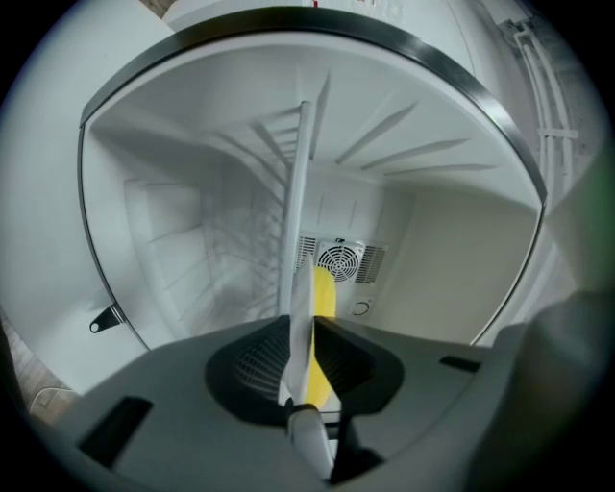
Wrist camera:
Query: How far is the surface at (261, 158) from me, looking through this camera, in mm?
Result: 202 mm
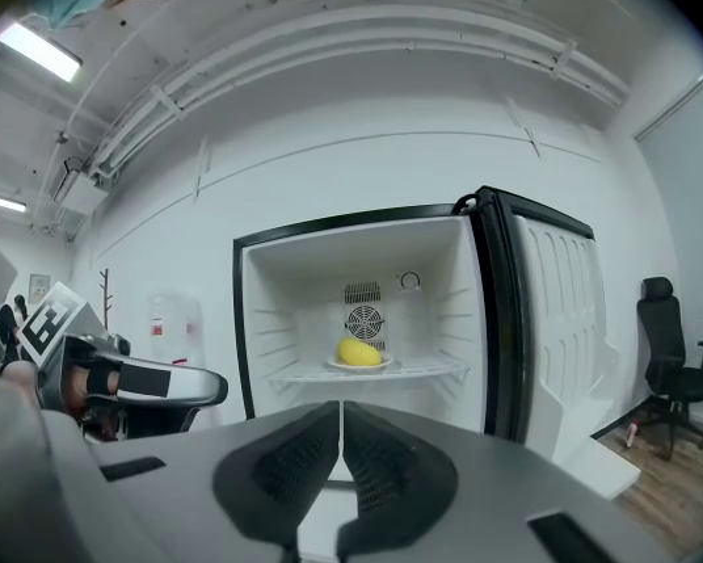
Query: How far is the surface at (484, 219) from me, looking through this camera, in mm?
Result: 244 mm
